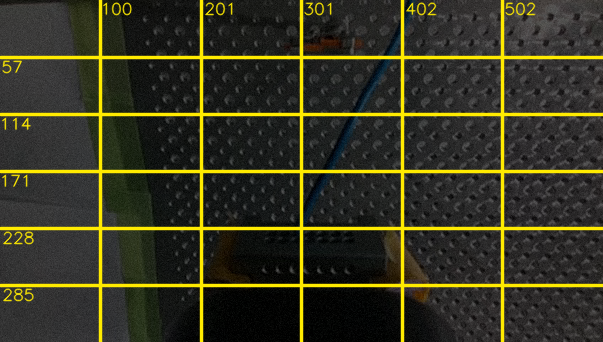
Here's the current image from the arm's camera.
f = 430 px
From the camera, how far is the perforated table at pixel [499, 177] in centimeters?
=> Roughly 40.4 cm.
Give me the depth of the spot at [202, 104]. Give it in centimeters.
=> Roughly 40.5 cm.
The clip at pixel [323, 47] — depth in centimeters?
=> Roughly 22.0 cm.
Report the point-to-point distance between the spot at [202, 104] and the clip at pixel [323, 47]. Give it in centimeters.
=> Roughly 21.3 cm.
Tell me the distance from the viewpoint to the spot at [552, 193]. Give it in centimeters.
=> Roughly 40.2 cm.
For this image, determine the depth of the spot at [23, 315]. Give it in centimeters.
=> Roughly 55.7 cm.
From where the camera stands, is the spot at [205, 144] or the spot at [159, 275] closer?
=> The spot at [205, 144].
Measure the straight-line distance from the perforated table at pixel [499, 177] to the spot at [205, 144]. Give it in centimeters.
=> Roughly 28.3 cm.
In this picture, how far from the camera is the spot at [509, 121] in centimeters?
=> Roughly 38.0 cm.
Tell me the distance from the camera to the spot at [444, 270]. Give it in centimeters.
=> Roughly 44.3 cm.
